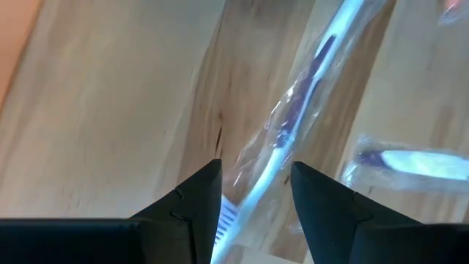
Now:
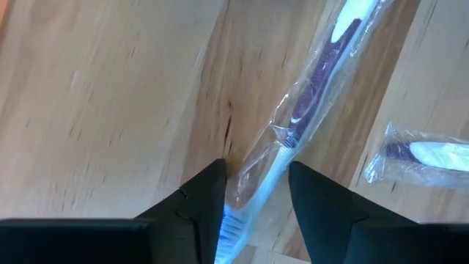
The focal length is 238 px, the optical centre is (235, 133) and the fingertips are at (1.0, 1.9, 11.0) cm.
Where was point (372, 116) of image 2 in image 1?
[348, 126]
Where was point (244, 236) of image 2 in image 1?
[234, 236]
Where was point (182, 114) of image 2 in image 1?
[180, 127]
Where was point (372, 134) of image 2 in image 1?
[349, 142]
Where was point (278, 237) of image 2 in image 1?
[265, 237]
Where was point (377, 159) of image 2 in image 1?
[353, 165]
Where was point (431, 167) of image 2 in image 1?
[400, 172]
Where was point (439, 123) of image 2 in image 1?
[406, 134]
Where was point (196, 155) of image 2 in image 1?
[191, 162]
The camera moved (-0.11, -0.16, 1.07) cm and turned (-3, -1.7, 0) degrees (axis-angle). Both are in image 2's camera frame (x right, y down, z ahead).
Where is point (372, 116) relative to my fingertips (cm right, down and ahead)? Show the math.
In image 1: (348, 126)
Lens distortion: small
Without the rotation = (348, 126) rotated by (3, 1.7, 0) degrees = (357, 113)
Shift in x = 357 - 372 = -15 px
Pixels from centre = 357 - 235 = 122 px
Depth = (focal length * move right - pixels from centre * move ahead) / shift = (238 * (-0.11) - 122 * 1.07) / (-15) = (-26.18 - 130.54) / (-15) = -156.72 / (-15) = 10.4 cm
Right of the camera = (x - centre x) * depth / focal length = (372 - 235) * 10.4 / 238 = 6.0 cm
Down from the camera = (y - centre y) * depth / focal length = (116 - 133) * 10.4 / 238 = -0.7 cm
Offset = (right, down, depth) - fingertips = (6.0, -0.7, 10.4) - (1.0, 1.9, 11.0) = (5.0, -2.6, -0.6) cm
Is that point where the fingertips would close? no
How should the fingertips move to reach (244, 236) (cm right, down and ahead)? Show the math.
In image 1: (234, 236)
Lens distortion: small
Without the rotation = (234, 236) rotated by (3, 1.7, 0) degrees = (241, 222)
Shift in y = 222 - 236 = -14 px
Pixels from centre = 222 - 133 = 89 px
Depth = (focal length * move down - pixels from centre * move ahead) / shift = (238 * (-0.16) - 89 * 1.07) / (-14) = (-38.08 - 95.23) / (-14) = -133.31 / (-14) = 9.5 cm
Right of the camera = (x - centre x) * depth / focal length = (244 - 235) * 9.5 / 238 = 0.4 cm
Down from the camera = (y - centre y) * depth / focal length = (236 - 133) * 9.5 / 238 = 4.1 cm
Offset = (right, down, depth) - fingertips = (0.4, 4.1, 9.5) - (1.0, 1.9, 11.0) = (-0.6, 2.2, -1.5) cm
Is that point where the fingertips would close? maybe
